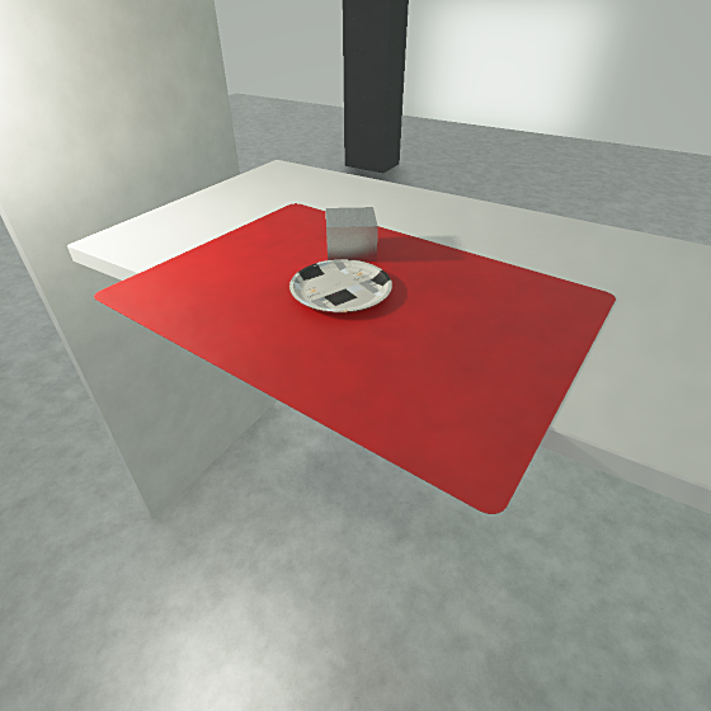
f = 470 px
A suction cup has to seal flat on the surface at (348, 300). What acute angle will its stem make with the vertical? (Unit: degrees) 0
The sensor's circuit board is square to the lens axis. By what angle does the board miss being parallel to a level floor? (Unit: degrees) 51
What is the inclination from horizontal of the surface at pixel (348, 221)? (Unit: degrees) 2
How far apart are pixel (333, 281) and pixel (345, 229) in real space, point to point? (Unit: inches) 3
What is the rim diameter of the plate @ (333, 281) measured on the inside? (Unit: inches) 5
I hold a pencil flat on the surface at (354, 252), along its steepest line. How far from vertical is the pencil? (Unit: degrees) 0
